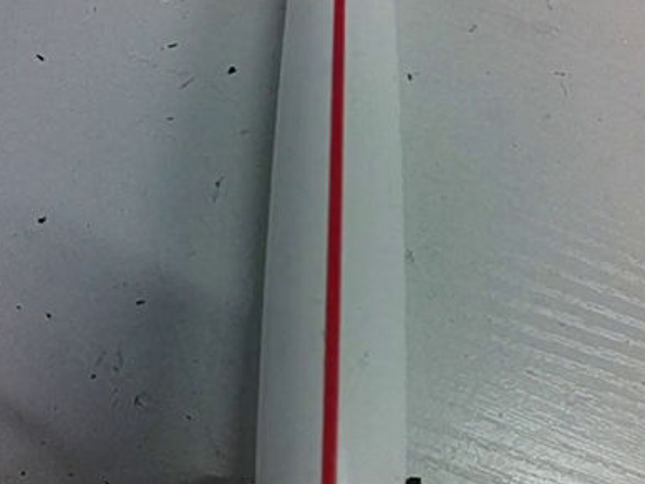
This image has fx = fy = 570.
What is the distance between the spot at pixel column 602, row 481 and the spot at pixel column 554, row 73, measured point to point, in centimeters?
9.6 centimeters.
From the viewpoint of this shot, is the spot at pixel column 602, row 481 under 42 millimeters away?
No.
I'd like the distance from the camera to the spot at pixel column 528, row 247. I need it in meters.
0.114 meters.
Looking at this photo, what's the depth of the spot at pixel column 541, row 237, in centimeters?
11.5 centimeters.
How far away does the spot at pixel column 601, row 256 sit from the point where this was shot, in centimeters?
11.3 centimeters.
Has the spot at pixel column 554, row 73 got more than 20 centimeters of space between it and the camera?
No.
